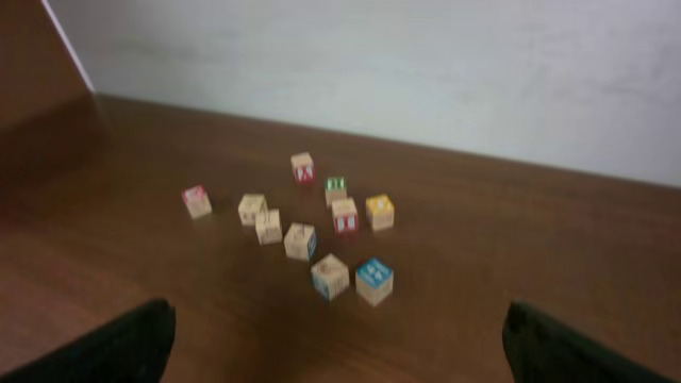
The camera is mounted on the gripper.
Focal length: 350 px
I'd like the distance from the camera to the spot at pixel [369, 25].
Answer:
549 mm
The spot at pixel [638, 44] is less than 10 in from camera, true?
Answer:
No
